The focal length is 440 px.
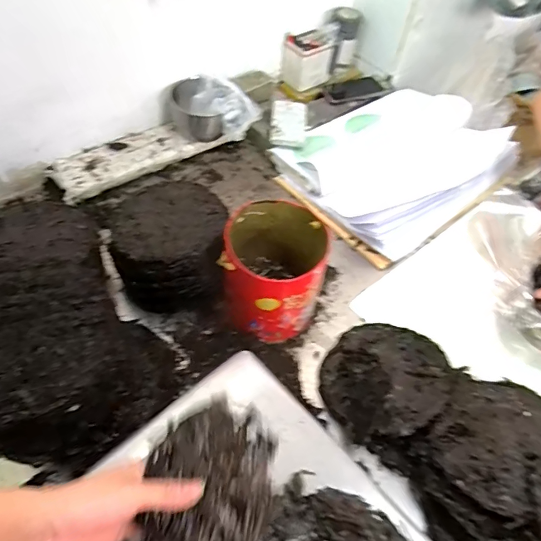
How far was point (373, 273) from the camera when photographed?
88.5cm

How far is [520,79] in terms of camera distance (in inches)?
77.18

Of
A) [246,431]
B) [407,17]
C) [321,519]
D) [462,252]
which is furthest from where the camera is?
[407,17]

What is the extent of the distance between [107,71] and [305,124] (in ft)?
1.48

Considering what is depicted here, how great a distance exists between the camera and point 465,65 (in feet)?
4.72

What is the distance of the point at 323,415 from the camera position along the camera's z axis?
70.6cm

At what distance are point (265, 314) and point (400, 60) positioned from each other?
2.874 ft

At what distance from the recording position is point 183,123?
100.4 cm

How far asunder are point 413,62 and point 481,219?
0.54 metres

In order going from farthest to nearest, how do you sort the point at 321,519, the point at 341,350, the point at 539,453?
the point at 341,350 → the point at 539,453 → the point at 321,519

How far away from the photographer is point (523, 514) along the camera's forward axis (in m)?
0.53

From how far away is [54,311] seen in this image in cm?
51.8

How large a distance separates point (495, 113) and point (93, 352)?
6.025 feet

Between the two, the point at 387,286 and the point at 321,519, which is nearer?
the point at 321,519

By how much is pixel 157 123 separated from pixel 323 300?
0.59 m

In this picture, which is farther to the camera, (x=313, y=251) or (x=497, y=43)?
(x=497, y=43)

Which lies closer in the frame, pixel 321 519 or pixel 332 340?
pixel 321 519

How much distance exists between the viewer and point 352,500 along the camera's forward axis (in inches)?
18.23

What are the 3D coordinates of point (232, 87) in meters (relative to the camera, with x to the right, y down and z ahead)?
(-0.085, -0.412, 0.997)

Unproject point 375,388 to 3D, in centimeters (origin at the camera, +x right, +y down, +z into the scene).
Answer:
(16.0, 18.1, 67.6)

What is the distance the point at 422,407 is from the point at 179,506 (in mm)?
409

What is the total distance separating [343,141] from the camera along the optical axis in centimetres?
108.8

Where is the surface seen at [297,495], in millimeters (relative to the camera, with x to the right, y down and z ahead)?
(28, 236, 464)
